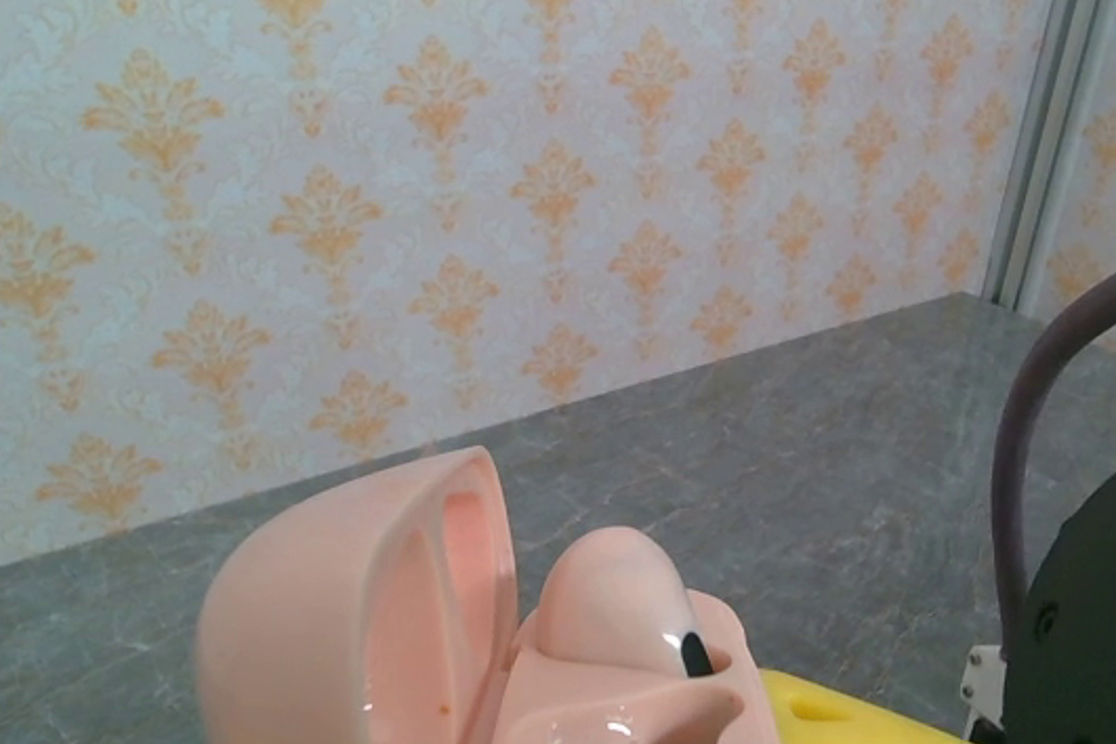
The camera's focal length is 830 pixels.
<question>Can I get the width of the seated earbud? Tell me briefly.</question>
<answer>That'd be about 1.3 centimetres.</answer>
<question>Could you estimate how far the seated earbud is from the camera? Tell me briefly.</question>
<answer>Roughly 7.0 centimetres.</answer>
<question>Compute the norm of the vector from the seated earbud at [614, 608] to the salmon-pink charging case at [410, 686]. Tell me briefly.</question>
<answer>Close to 1.8 centimetres.</answer>
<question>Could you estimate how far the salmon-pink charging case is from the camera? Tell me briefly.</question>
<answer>6.6 centimetres or so.</answer>
